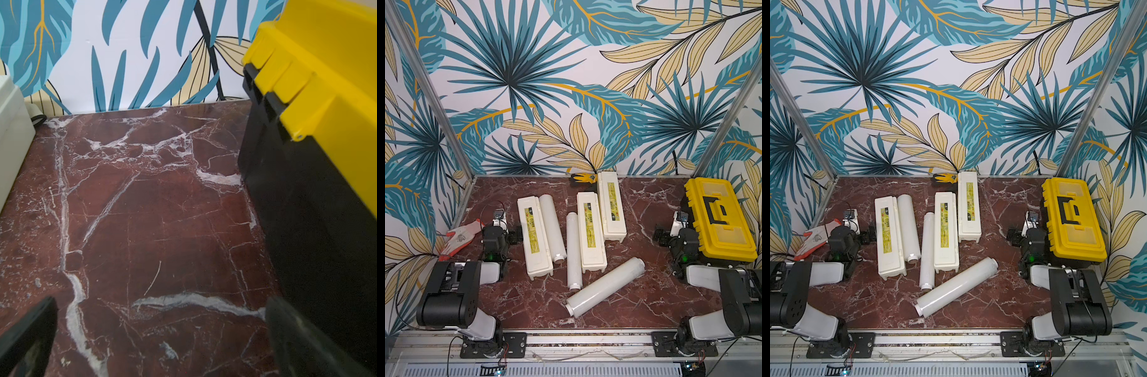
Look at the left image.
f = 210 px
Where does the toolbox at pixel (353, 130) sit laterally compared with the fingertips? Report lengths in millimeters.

From here, 90 mm to the right.

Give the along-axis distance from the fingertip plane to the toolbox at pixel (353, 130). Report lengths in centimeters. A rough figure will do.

Around 4 cm forward.

